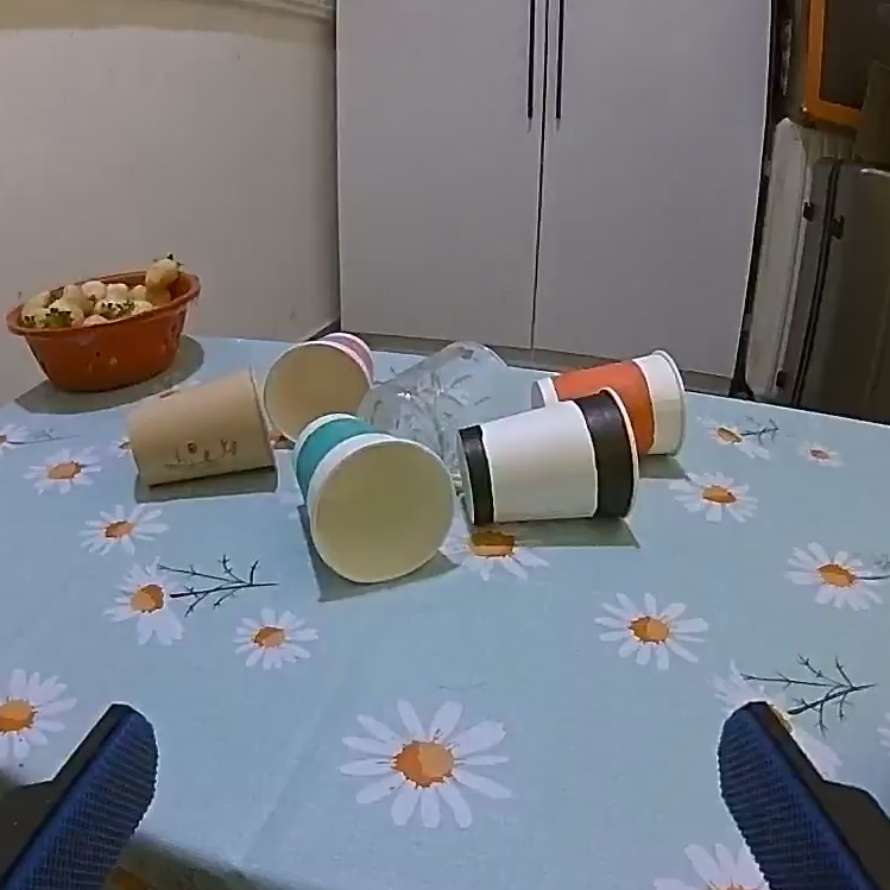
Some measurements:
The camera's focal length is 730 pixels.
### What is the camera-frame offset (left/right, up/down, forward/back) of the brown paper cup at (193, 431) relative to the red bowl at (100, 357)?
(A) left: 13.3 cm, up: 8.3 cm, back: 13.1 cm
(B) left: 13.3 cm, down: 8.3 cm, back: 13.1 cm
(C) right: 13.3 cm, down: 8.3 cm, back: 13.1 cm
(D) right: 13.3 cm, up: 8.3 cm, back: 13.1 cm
C

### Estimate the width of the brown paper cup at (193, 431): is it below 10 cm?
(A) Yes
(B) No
A

